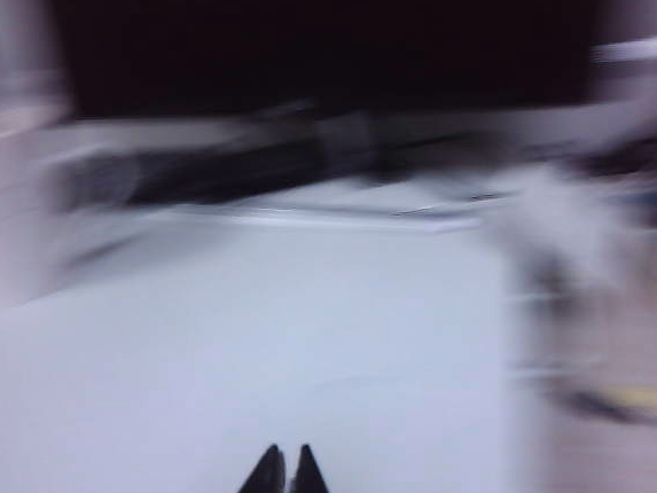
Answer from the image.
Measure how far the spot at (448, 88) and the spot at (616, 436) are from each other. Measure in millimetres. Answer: 283 millimeters
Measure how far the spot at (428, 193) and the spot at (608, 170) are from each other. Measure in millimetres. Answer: 196 millimeters
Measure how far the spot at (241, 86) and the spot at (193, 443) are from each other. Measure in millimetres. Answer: 339 millimeters
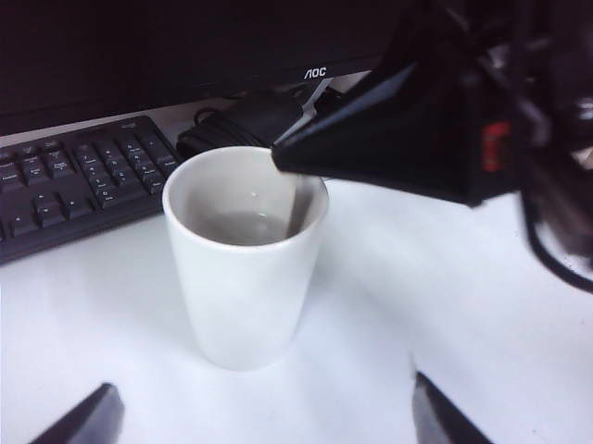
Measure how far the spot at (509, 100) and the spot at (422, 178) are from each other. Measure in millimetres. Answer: 47 millimeters
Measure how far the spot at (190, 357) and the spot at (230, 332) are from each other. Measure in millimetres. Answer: 58 millimeters
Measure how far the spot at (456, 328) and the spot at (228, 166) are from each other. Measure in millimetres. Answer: 203 millimeters
